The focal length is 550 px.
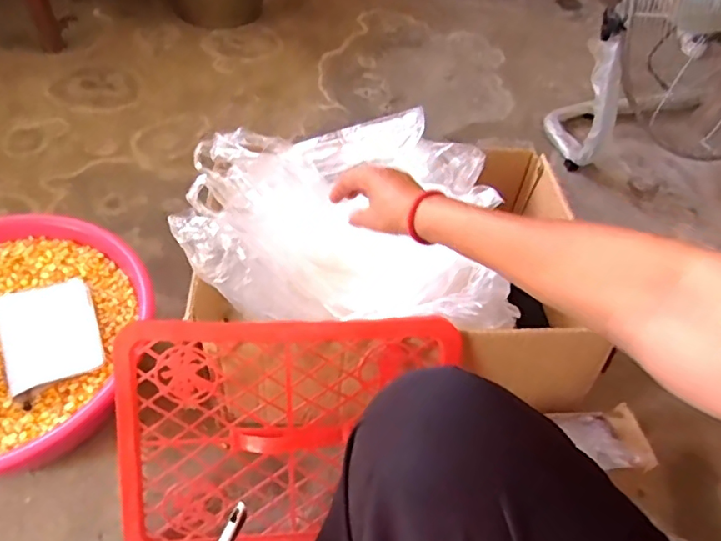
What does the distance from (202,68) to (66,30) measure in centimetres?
37.3

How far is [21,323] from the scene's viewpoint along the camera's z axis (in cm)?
64.8

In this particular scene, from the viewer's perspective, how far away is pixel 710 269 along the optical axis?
1.011ft

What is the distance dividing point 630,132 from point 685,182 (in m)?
0.157

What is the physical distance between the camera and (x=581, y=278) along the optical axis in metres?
0.361

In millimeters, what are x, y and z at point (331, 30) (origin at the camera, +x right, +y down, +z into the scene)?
(-79, -644, 1460)

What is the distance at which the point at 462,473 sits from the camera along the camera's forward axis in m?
0.254

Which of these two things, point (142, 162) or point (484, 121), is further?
point (484, 121)

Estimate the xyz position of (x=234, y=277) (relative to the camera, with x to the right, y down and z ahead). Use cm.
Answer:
(-13.0, 0.7, 55.8)

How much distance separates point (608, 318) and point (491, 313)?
0.200 metres

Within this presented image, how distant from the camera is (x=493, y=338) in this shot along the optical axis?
0.599m

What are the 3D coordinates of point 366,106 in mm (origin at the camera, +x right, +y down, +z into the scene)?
(12, -365, 1213)

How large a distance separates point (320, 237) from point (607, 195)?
66.6cm

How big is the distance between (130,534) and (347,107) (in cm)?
90.7

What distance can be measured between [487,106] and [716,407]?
106.7 cm

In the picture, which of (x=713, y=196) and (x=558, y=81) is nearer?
(x=713, y=196)

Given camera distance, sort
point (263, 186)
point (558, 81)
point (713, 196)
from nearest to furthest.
1. point (263, 186)
2. point (713, 196)
3. point (558, 81)

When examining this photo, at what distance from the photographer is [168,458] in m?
0.593

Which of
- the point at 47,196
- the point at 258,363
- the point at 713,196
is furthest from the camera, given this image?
the point at 713,196

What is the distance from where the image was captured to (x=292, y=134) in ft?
3.773

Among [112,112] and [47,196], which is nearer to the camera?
[47,196]

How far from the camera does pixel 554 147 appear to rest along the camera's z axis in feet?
3.844

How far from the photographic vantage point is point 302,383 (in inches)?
22.99
